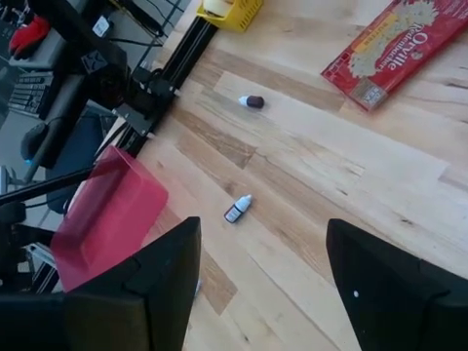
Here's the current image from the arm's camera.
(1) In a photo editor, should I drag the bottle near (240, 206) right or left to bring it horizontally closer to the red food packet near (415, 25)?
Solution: Right
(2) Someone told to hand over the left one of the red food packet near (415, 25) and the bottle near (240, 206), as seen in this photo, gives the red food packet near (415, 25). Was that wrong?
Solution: Yes
